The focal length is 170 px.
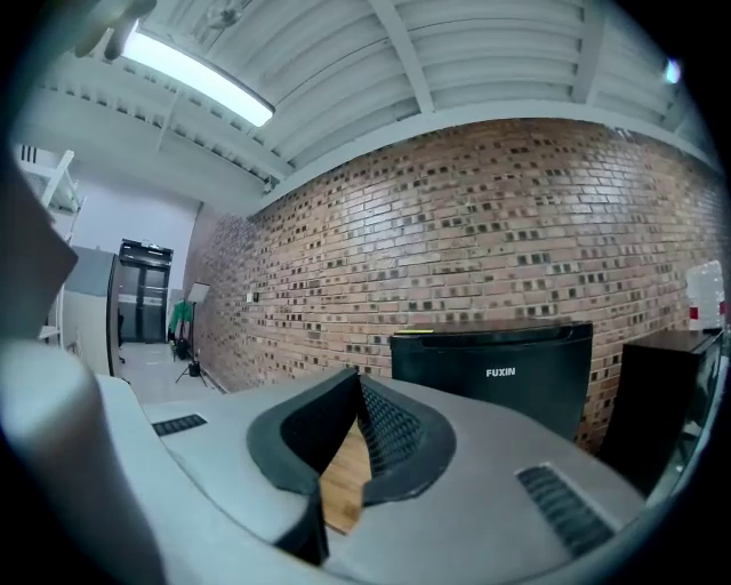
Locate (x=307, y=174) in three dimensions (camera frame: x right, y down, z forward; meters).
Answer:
(-0.515, -1.075, 1.466)

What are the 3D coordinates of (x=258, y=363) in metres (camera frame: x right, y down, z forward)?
(-1.021, 0.786, 1.488)

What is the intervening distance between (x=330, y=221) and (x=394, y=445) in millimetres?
1322

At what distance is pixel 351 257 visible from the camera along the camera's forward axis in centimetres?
110.6

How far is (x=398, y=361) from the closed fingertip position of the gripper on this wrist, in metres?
0.261

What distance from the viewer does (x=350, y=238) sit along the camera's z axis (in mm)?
1131

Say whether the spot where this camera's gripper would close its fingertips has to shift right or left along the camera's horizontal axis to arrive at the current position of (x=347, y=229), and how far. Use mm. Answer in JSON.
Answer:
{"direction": "left", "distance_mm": 84}

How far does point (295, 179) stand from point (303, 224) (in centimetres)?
61.9

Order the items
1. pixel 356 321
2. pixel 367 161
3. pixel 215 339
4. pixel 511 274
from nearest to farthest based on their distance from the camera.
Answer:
pixel 511 274 < pixel 356 321 < pixel 367 161 < pixel 215 339

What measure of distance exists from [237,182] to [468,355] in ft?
8.146

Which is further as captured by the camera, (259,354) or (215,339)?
(215,339)

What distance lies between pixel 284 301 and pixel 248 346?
0.818 metres

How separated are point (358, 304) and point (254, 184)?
6.610ft

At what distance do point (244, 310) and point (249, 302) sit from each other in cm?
13.7

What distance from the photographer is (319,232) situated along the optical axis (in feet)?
4.194

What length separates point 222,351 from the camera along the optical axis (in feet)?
6.516

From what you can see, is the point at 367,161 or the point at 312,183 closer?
the point at 367,161

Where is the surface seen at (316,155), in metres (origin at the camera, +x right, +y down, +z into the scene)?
(-0.460, -1.351, 1.527)

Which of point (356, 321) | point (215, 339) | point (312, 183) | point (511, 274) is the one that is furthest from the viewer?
point (215, 339)

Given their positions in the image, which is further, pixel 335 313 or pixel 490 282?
pixel 335 313

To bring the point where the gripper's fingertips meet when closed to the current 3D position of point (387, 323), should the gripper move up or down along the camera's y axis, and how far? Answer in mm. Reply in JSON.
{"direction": "down", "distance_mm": 161}

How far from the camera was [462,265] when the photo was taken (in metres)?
0.787

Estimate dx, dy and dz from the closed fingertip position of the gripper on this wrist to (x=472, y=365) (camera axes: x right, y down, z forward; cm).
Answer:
(20.5, 8.9, 15.4)

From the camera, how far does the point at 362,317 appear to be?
1014mm

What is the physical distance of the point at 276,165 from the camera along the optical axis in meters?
1.549

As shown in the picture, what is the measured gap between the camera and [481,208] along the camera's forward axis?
29.93 inches

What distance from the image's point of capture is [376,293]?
0.993 m
